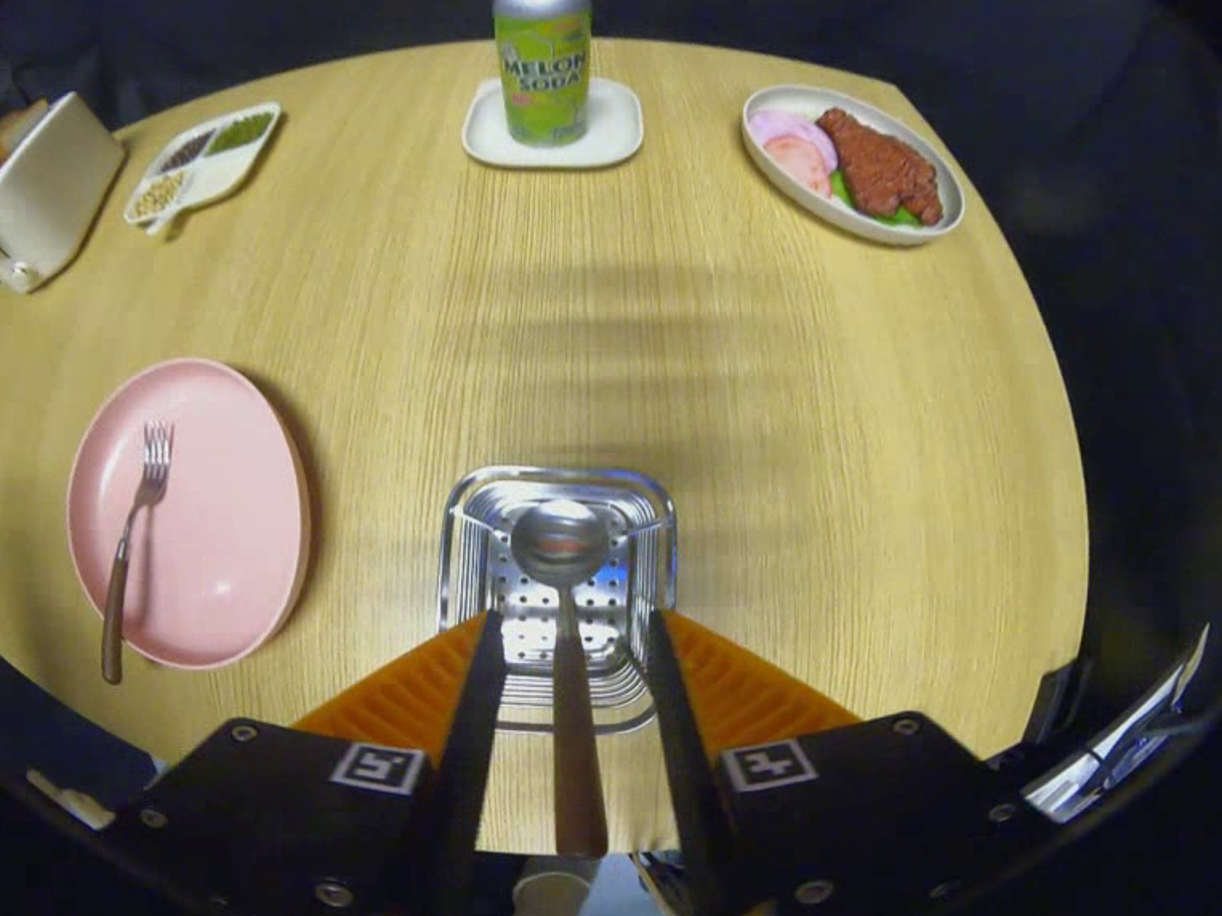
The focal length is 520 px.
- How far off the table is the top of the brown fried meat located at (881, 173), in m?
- 0.034m
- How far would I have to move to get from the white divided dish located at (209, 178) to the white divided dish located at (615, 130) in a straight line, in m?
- 0.347m
